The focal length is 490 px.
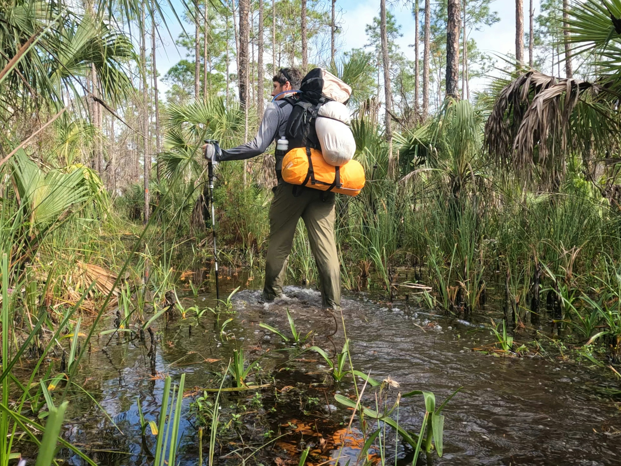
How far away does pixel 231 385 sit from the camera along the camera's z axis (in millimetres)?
2637

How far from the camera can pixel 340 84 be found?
15.5 feet

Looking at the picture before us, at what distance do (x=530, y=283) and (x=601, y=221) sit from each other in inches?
31.6

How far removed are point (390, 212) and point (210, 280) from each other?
2.57 m

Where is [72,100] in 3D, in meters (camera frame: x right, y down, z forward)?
(-1.85, -1.03, 3.75)

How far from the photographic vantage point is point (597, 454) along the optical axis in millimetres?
1970

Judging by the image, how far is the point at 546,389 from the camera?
265cm

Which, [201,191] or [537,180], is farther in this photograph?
[201,191]

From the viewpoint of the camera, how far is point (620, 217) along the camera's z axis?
12.1 feet

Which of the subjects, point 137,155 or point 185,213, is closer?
point 185,213

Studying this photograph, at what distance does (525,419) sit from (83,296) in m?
2.00

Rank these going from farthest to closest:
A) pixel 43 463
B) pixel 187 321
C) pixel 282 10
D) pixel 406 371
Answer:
1. pixel 282 10
2. pixel 187 321
3. pixel 406 371
4. pixel 43 463

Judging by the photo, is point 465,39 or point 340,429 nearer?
point 340,429

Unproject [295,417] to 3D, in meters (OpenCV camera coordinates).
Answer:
(-0.07, 0.88, 2.32)

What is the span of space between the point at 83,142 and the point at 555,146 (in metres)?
6.98

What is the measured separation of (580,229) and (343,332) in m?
2.29

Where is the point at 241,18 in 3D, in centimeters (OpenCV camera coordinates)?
(-206, -636, 1439)

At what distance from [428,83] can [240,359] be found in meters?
30.7

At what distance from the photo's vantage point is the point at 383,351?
3.34m

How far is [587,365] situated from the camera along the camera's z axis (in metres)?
3.03

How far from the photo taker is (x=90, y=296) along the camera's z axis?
15.1 feet

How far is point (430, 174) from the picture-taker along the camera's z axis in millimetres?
7087

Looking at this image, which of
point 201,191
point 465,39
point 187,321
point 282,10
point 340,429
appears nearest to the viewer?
point 340,429
